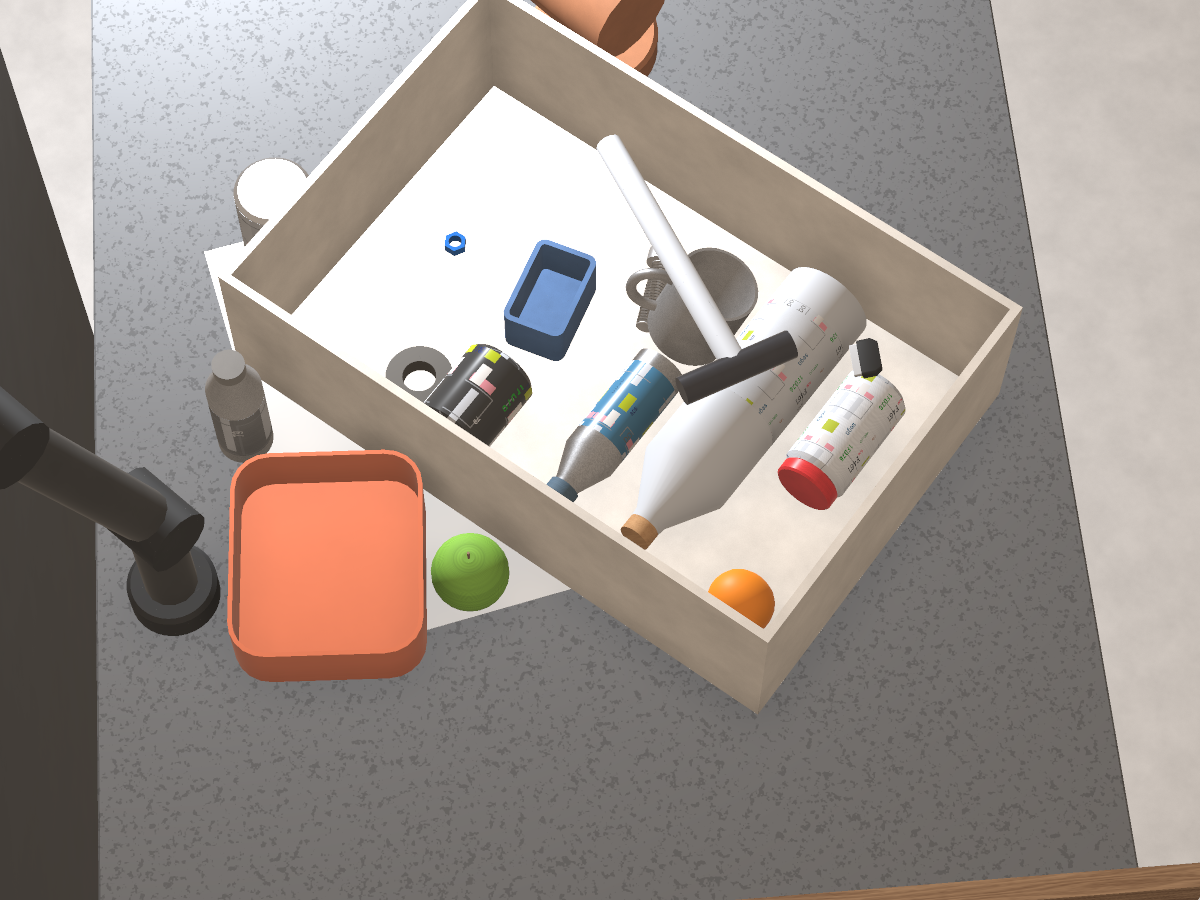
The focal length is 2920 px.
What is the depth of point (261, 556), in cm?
267.9
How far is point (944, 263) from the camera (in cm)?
262.4
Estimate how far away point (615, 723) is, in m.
2.61
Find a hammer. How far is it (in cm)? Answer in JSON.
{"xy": [692, 290], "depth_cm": 265.0}
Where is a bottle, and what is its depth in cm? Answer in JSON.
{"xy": [616, 423], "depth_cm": 268.2}
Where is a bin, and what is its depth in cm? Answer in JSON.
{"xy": [327, 566], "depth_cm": 267.5}
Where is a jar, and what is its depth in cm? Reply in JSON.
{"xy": [841, 440], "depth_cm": 266.2}
